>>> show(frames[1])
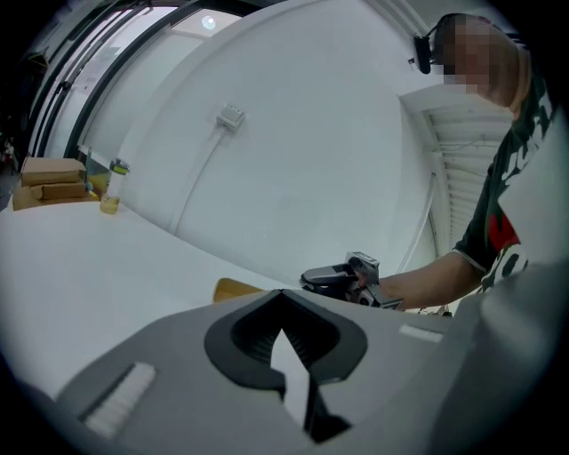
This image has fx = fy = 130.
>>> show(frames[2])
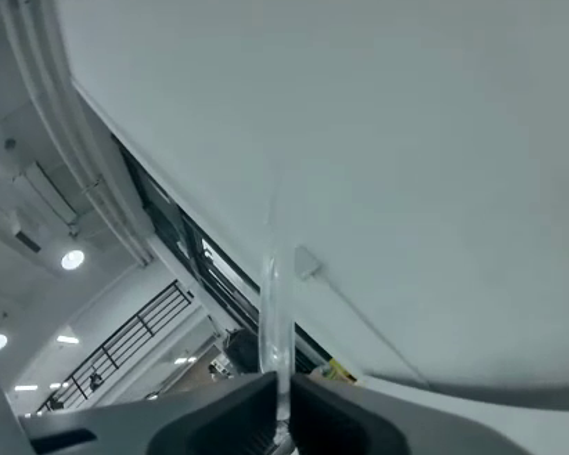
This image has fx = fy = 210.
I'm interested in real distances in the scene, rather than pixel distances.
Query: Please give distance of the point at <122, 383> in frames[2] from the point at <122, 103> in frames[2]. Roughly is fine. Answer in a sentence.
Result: Between the point at <122, 383> in frames[2] and the point at <122, 103> in frames[2], the distance is 524 cm.
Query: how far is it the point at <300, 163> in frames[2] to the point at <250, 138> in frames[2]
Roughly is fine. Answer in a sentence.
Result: A straight line from the point at <300, 163> in frames[2] to the point at <250, 138> in frames[2] would be 14 cm long.
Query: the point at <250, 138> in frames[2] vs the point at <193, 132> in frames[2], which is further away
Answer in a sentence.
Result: As for the point at <250, 138> in frames[2] and the point at <193, 132> in frames[2], the farther away is the point at <193, 132> in frames[2].
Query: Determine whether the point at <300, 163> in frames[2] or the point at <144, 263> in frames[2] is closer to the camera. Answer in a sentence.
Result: Looking at the point at <300, 163> in frames[2] and the point at <144, 263> in frames[2], what sits nearer the lens is the point at <300, 163> in frames[2].
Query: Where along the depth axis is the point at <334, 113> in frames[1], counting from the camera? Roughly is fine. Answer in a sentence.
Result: Looking through the camera, the point at <334, 113> in frames[1] is about 54 cm away.
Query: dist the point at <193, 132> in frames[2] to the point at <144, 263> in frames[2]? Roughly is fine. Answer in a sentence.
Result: The direct distance between the point at <193, 132> in frames[2] and the point at <144, 263> in frames[2] works out to 512 cm.
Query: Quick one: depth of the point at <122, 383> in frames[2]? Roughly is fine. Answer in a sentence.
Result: The distance between the lens and the point at <122, 383> in frames[2] is 305 cm.
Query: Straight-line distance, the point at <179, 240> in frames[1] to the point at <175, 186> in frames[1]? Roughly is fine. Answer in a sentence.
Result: Between the point at <179, 240> in frames[1] and the point at <175, 186> in frames[1], the distance is 20 cm.
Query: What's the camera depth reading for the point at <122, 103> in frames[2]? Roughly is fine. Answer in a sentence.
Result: Along the camera's viewing axis, the point at <122, 103> in frames[2] is 92 cm out.
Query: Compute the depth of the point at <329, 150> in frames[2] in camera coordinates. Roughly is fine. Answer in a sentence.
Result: From the lens, the point at <329, 150> in frames[2] is about 36 cm away.
